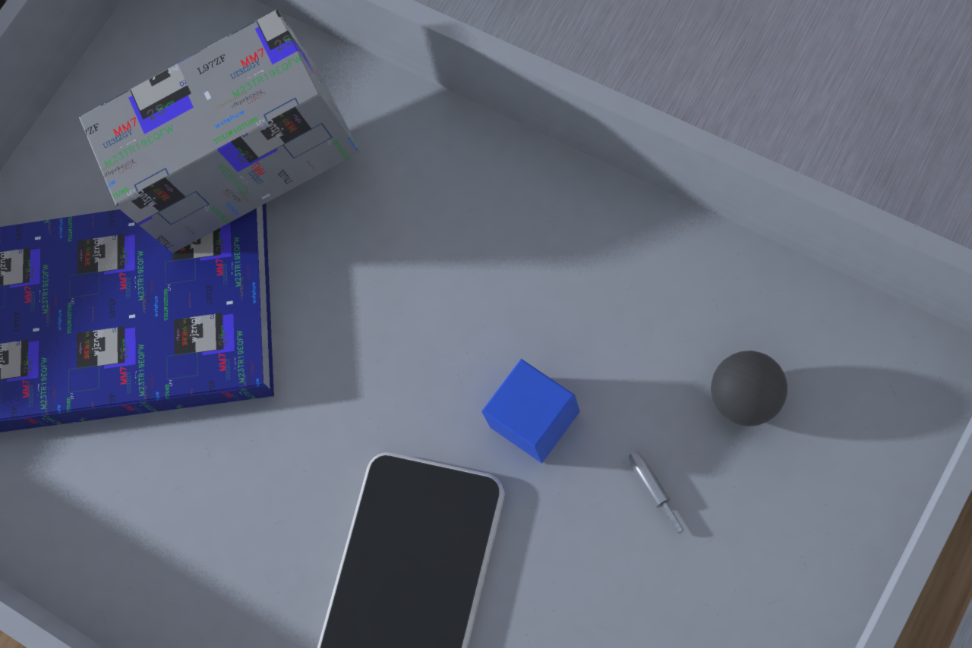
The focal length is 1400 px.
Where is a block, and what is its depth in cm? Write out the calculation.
Position in the image: (531, 410)
Endpoints: (500, 387), (563, 433)
Apparent span = sqrt((563 - 500)**2 + (433 - 387)**2) = 78 px
Real span ~ 4.3 cm
Depth = focal length * real span / apparent span = 1400 * 4.3 / 78 = 77.2 cm
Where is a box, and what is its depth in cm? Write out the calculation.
Position in the image: (219, 133)
Endpoints: (177, 64), (255, 208)
Apparent span = sqrt((255 - 177)**2 + (208 - 64)**2) = 164 px
Real span ~ 9.3 cm
Depth = focal length * real span / apparent span = 1400 * 9.3 / 164 = 79.4 cm
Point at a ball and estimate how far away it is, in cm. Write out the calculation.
Position in the image: (749, 388)
Endpoints: (722, 361), (775, 414)
Apparent span = sqrt((775 - 722)**2 + (414 - 361)**2) = 75 px
Real span ~ 3.9 cm
Depth = focal length * real span / apparent span = 1400 * 3.9 / 75 = 72.8 cm
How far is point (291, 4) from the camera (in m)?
0.859
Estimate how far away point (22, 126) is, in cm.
87.0
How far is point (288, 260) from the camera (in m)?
0.822
